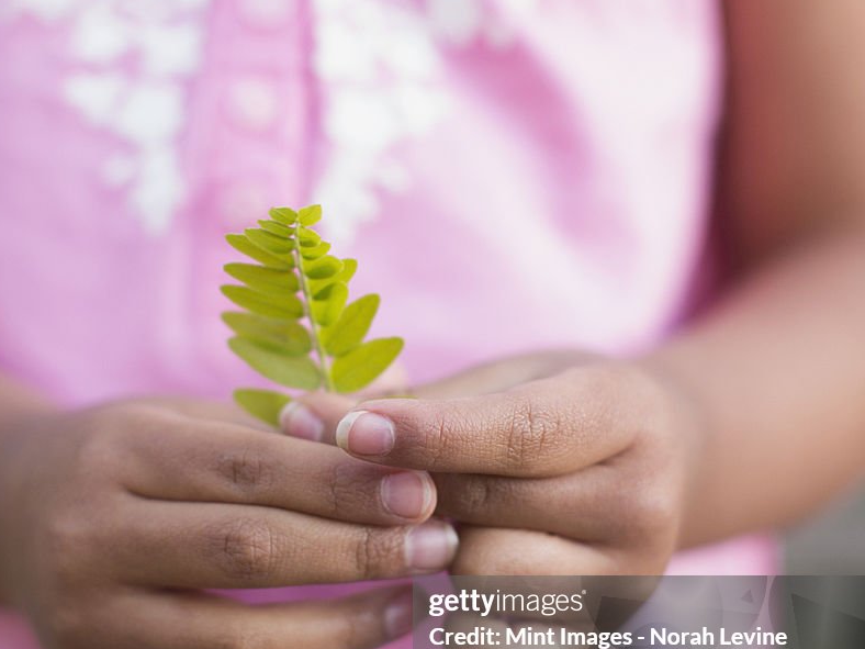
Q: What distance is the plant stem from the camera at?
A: 13.5 inches.
